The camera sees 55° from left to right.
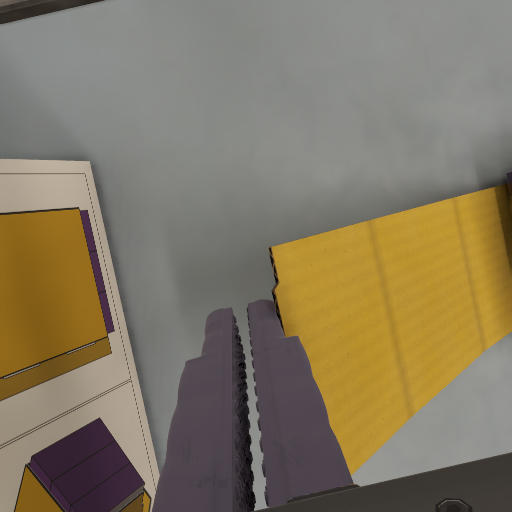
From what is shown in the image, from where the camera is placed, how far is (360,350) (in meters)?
0.218

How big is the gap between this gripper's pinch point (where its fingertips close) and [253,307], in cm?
1.5

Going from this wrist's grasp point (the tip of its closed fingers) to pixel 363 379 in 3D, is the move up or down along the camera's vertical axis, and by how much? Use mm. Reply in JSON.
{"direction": "down", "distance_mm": 23}

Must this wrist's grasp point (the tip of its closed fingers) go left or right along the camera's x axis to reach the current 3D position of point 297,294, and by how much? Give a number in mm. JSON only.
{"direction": "right", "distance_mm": 21}

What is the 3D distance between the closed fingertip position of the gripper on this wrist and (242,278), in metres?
0.155

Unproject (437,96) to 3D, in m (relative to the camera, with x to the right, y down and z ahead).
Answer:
(0.132, -0.116, 0.354)

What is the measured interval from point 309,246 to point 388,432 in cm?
9.7

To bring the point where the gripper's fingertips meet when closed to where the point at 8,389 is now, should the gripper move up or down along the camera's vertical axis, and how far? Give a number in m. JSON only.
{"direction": "down", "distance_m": 0.043}

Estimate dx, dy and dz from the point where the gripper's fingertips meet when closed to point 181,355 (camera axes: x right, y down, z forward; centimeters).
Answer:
(-5.1, 4.2, 15.7)

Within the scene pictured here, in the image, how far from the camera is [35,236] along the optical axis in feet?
0.993

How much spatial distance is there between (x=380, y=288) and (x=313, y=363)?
0.063 metres

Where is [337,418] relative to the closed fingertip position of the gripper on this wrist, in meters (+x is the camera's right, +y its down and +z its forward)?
(0.038, 0.035, -0.006)

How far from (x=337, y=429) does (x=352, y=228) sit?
0.088 meters

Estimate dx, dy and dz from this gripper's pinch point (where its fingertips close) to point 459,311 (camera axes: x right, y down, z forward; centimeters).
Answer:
(12.7, 0.2, 8.7)

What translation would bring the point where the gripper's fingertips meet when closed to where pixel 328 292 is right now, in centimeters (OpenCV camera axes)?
(3.5, -1.6, 0.0)

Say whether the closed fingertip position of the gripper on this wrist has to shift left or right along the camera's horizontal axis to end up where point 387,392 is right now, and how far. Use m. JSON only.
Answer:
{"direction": "right", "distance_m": 0.066}

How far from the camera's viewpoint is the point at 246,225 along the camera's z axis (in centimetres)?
35.8

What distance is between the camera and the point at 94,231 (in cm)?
34.3

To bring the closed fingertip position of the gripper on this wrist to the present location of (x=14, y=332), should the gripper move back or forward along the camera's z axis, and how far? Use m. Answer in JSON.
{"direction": "forward", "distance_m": 0.076}

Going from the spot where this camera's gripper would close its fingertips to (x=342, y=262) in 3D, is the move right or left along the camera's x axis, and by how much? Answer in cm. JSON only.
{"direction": "right", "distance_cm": 4.3}
